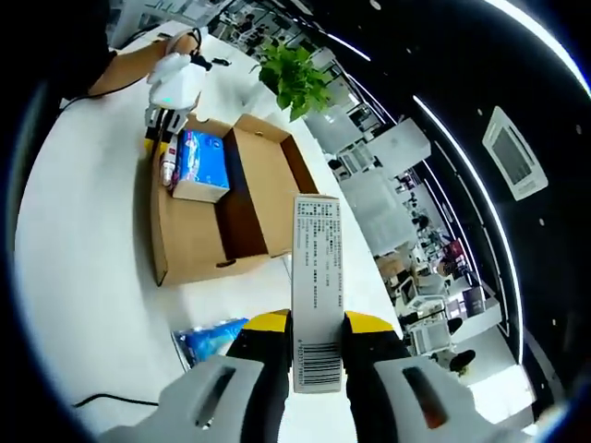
Input: Which is further off, the spot at pixel [283, 175] or the spot at pixel [179, 192]?
Output: The spot at pixel [283, 175].
Input: Is it the spot at pixel [328, 129] or the spot at pixel [238, 195] that's farther from the camera?
Output: The spot at pixel [328, 129].
Input: I need to know: is the spot at pixel [344, 126] over 300 cm from the camera?
Output: No.
